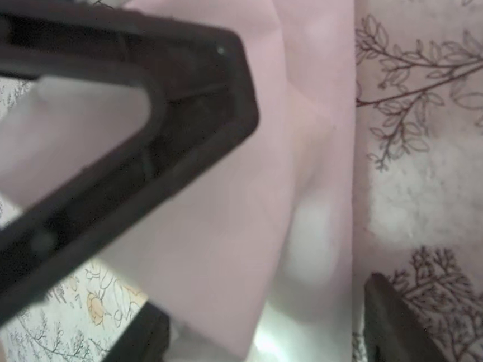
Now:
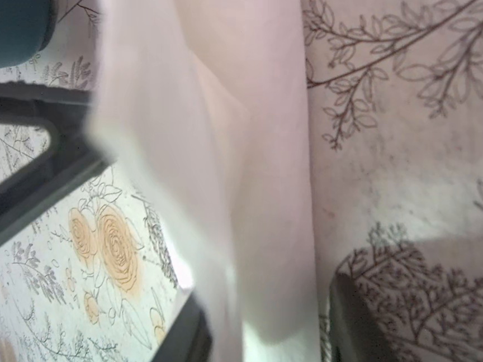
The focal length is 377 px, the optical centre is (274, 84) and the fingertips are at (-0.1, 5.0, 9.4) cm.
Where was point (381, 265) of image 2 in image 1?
[424, 287]
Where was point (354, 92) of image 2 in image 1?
[406, 115]
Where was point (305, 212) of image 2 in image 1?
[345, 230]
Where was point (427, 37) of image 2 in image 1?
out of view
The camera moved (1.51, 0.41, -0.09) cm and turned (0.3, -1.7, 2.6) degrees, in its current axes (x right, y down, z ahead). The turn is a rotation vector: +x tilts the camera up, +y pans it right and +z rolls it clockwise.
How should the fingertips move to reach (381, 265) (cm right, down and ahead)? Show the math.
Same point in image 1: (424, 287)
Lens distortion: small
Without the rotation = (424, 287) rotated by (-0.3, 1.7, -2.6) degrees = (447, 285)
Shift in x = 447 - 381 = 66 px
Pixels from centre = 447 - 274 = 173 px
Depth = (focal length × move right - pixels from centre × move ahead) / shift = (377 × 1.51 - 173 × (-0.09)) / 66 = (569.27 - (-15.57)) / 66 = 584.84 / 66 = 8.9 cm
Right of the camera ≈ 2.5 cm
Down from the camera ≈ 4.0 cm
Offset = (right, down, depth) - fingertips = (2.5, 4.0, 8.9) - (-0.1, 5.0, 9.4) = (2.6, -1.0, -0.5) cm
Would closing now pinch that exact spot? maybe
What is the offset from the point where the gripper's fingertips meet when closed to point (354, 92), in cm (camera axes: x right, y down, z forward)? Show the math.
Same point in image 1: (406, 115)
Lens distortion: small
Without the rotation = (406, 115) rotated by (-0.3, 1.7, -2.6) degrees = (420, 111)
Shift in x = 420 - 354 = 66 px
Pixels from centre = 420 - 274 = 146 px
Depth = (focal length × move right - pixels from centre × move ahead) / shift = (377 × 1.51 - 146 × (-0.09)) / 66 = (569.27 - (-13.14)) / 66 = 582.41 / 66 = 8.8 cm
Right of the camera = (x - centre x) × depth / focal length = (354 - 274) × 8.8 / 377 = 1.9 cm
Down from the camera = (y - centre y) × depth / focal length = (92 - 84) × 8.8 / 377 = 0.2 cm
Offset = (right, down, depth) - fingertips = (1.9, 0.2, 8.8) - (-0.1, 5.0, 9.4) = (2.0, -4.8, -0.6) cm
Would closing now pinch that exact spot? no
